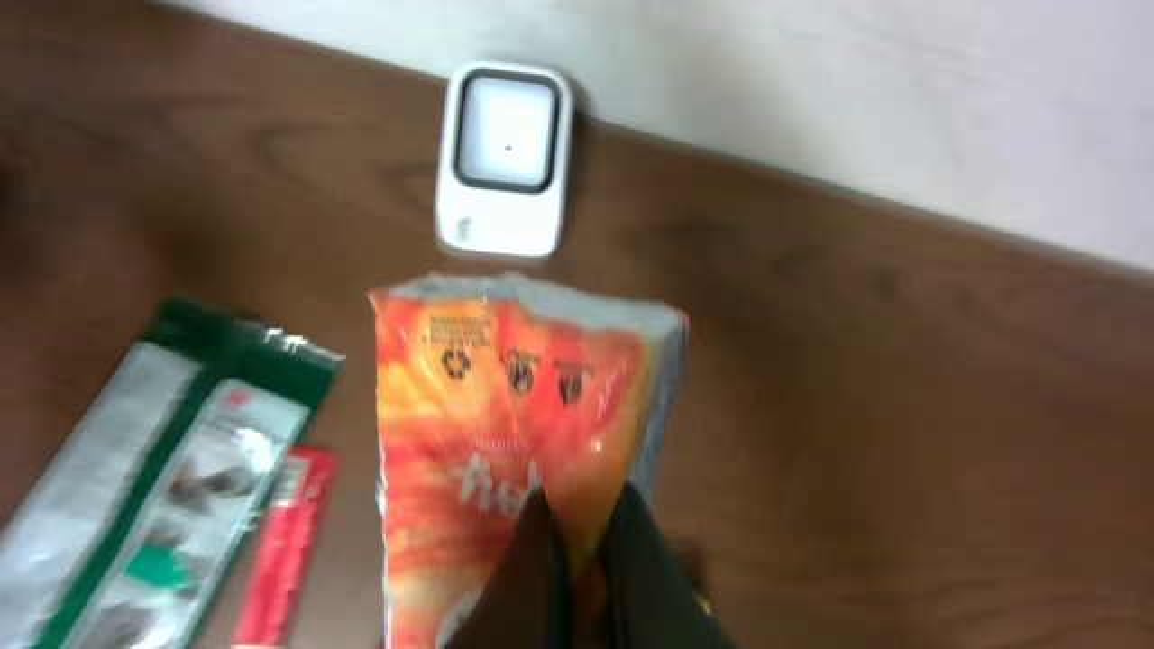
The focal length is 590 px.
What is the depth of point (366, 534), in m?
0.400
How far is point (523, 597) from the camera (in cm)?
6.1
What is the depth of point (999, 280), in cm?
51.9
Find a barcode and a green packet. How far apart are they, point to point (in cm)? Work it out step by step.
Barcode: at (291, 478), depth ≈ 39.8 cm
Green packet: at (137, 514), depth ≈ 37.5 cm
Difference across the image ≈ 9.1 cm
Depth difference = 39.8 - 37.5 = 2.3 cm
Straight-line distance = sqrt(difference across the image^2 + depth difference^2) = sqrt(9.1^2 + 2.3^2) = 9.4 cm
